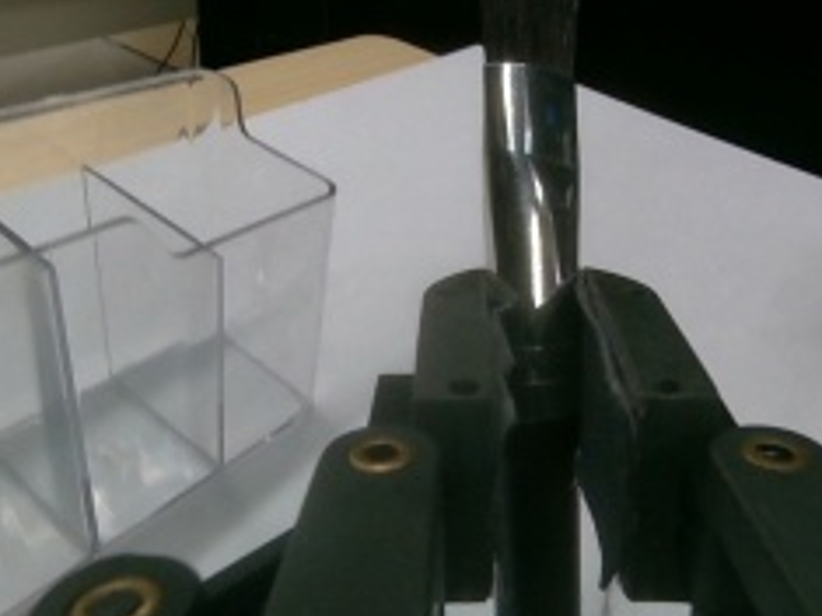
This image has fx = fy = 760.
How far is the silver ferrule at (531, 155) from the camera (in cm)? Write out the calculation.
True size ≈ 2.8 cm
Edge pixels: (531, 68), (531, 309)
Size in the image = 309 - 68 = 241 px
Depth = focal length * true size / size in the image = 760 * 2.8 / 241 = 8.8 cm
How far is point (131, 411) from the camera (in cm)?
18.6
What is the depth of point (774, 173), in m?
0.507
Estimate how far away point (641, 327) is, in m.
0.084
